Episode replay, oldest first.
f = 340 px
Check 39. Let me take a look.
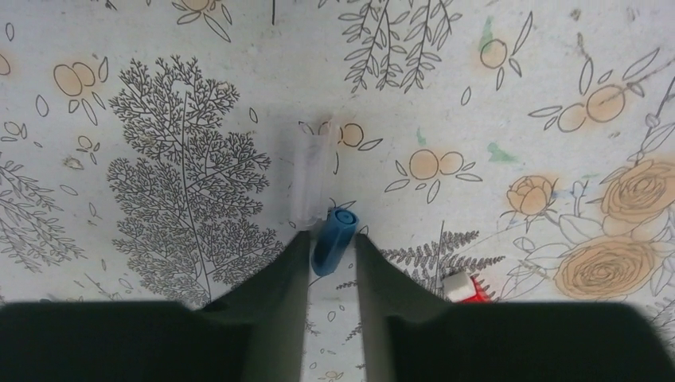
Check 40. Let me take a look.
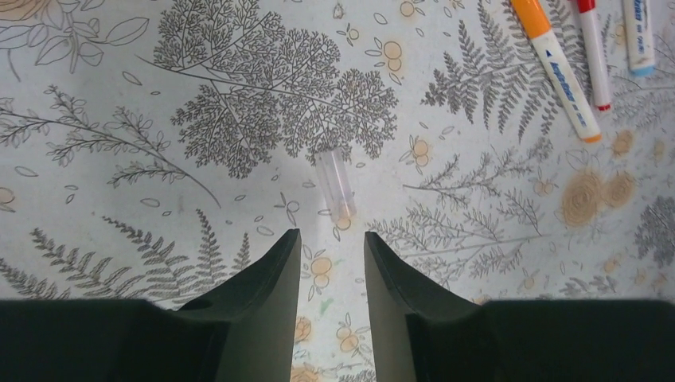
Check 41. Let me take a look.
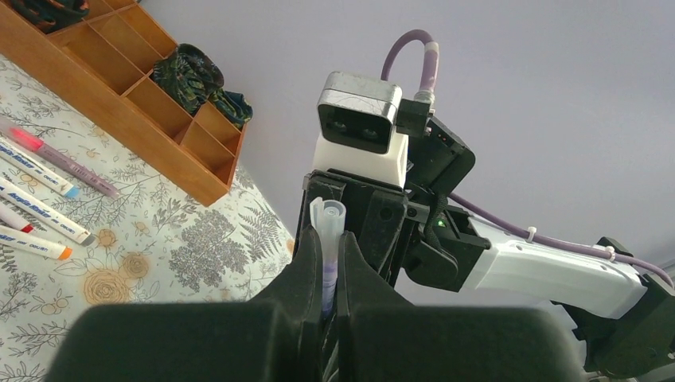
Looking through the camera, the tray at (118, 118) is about 41 cm away.
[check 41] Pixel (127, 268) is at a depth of 34 cm.
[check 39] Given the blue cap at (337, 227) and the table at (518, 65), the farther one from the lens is the blue cap.
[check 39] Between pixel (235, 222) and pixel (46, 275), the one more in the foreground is pixel (235, 222).
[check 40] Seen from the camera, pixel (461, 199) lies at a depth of 23 cm.
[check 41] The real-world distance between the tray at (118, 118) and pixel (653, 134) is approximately 83 cm.
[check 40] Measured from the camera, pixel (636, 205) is 29 cm away.
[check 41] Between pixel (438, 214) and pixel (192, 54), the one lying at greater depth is pixel (192, 54).
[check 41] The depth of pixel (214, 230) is 49 cm.
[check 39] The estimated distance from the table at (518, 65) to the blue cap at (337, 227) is 9 cm.
